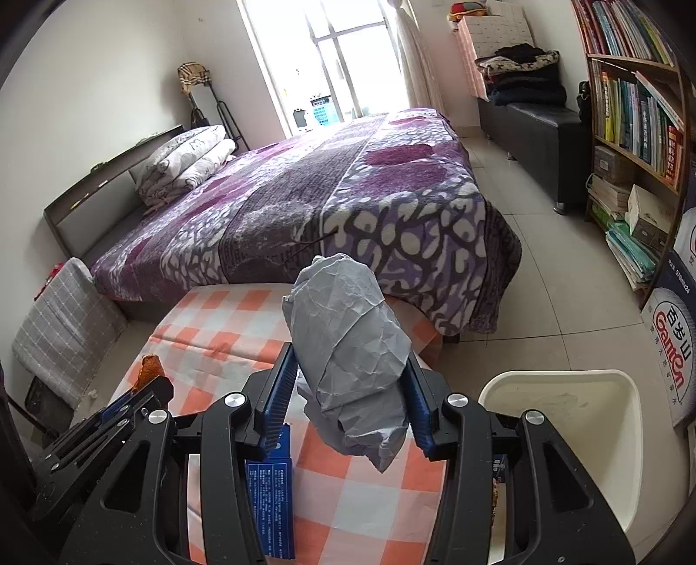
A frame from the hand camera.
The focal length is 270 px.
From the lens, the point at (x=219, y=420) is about 0.064 meters away.
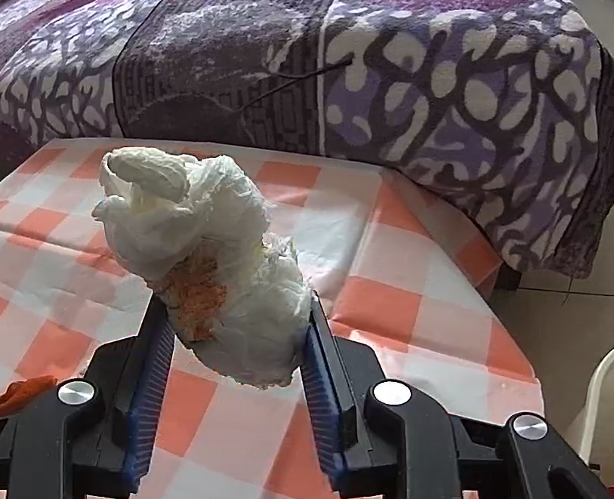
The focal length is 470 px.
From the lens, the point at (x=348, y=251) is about 0.358 meters away.
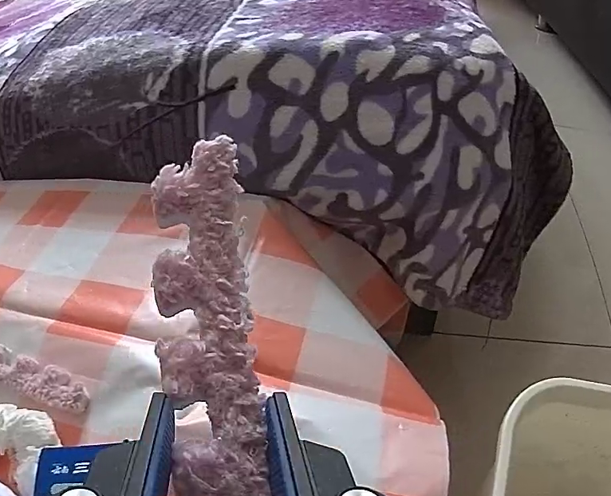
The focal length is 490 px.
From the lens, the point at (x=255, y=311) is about 0.326 meters away.
